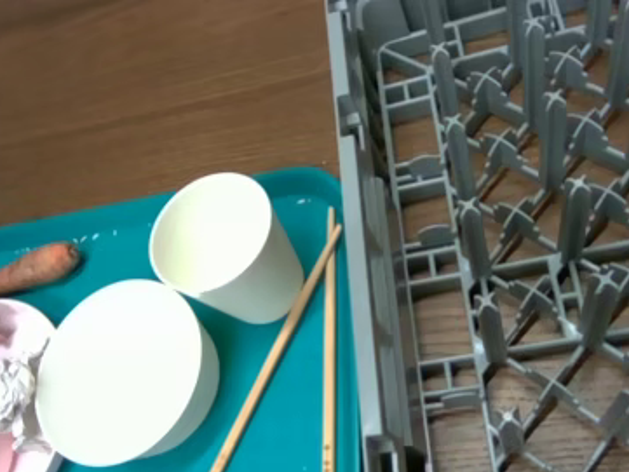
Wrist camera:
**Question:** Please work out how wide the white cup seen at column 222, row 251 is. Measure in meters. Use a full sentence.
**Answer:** The span of the white cup seen at column 222, row 251 from edge to edge is 0.094 m.

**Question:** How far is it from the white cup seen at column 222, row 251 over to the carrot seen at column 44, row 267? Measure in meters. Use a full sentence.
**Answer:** Measured point to point, the white cup seen at column 222, row 251 and the carrot seen at column 44, row 267 are 0.170 m apart.

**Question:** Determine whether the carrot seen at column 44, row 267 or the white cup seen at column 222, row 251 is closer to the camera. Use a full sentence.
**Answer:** In this photo, of the carrot seen at column 44, row 267 and the white cup seen at column 222, row 251, the one closer to the camera is the white cup.

